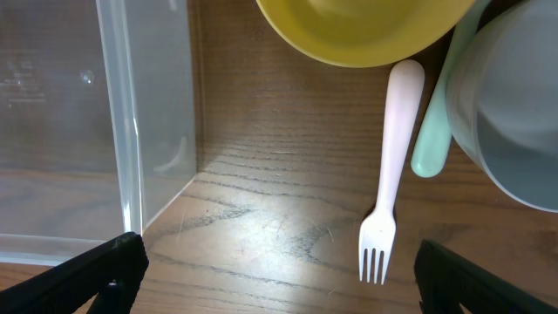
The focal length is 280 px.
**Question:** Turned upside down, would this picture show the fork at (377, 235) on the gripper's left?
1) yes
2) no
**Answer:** 1)

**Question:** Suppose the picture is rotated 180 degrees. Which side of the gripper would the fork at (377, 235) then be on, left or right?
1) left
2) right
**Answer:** 1)

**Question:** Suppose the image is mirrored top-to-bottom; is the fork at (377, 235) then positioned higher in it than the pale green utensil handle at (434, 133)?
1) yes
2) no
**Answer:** 1)

